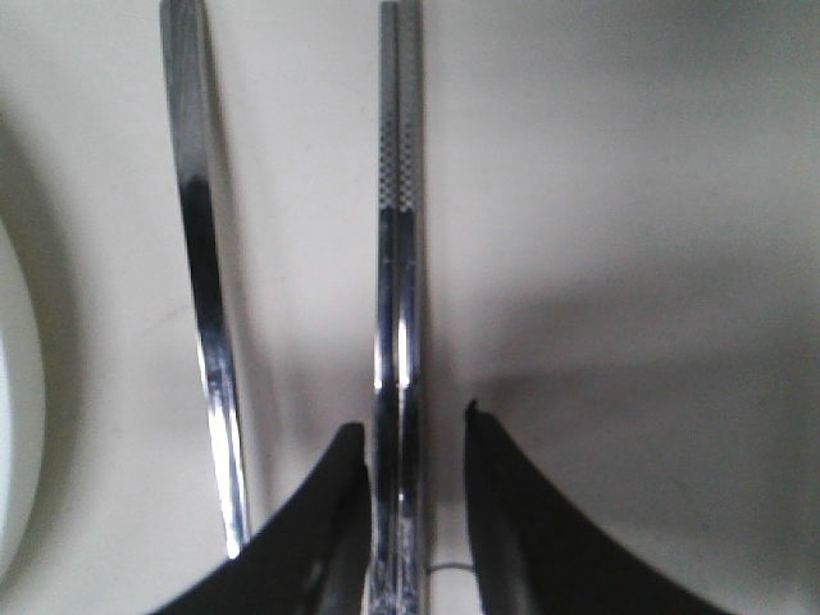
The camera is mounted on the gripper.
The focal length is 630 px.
<question>In the wrist view, how should the gripper be shifted to sit in line with the white plate near (21,361), in millimeters?</question>
<answer>Needs 85 mm left and 9 mm up to point at the white plate near (21,361).</answer>
<question>how much further forward from the fingertips to the white plate near (21,361)
Report lengths in millimeters.</question>
<answer>Looks like 24 mm.</answer>
